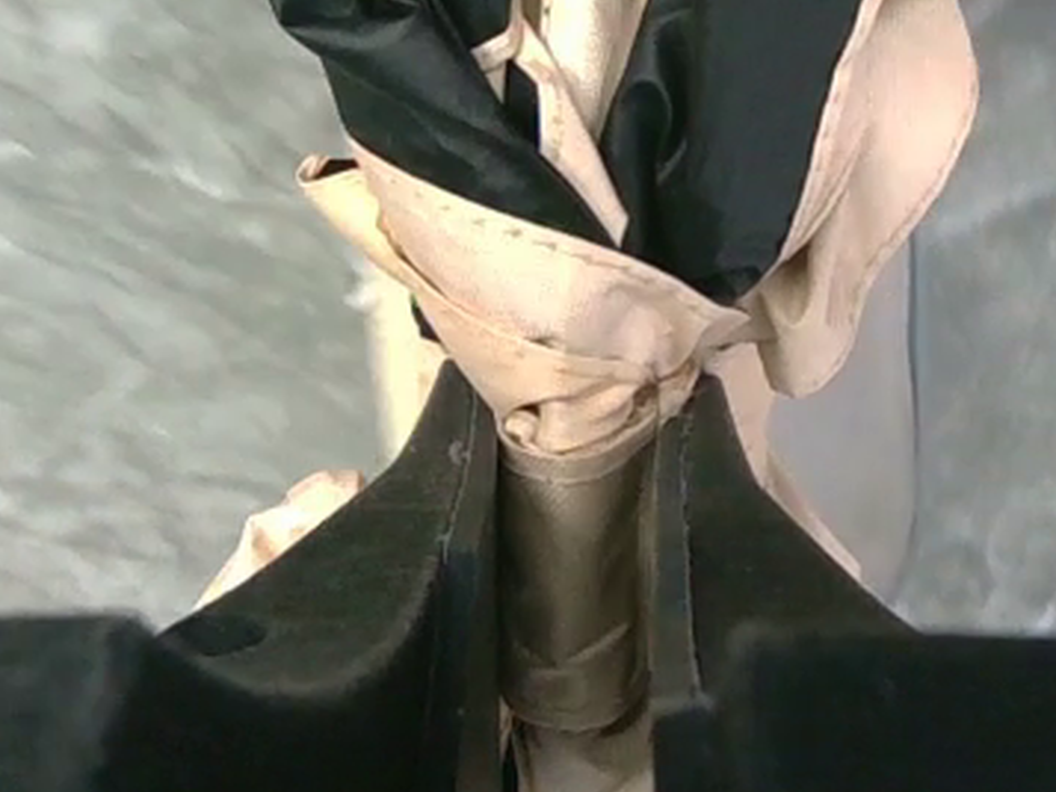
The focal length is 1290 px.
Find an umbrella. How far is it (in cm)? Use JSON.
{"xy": [646, 60], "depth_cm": 11.1}
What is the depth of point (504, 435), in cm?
11.8
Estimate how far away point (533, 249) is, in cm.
11.2
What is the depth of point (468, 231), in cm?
11.3
